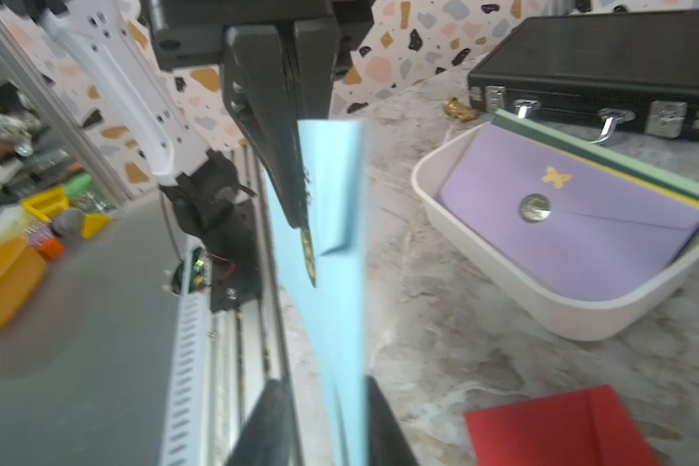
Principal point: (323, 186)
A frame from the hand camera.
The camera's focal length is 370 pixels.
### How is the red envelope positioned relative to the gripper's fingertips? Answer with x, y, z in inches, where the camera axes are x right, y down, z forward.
6.7, 5.0, 6.3

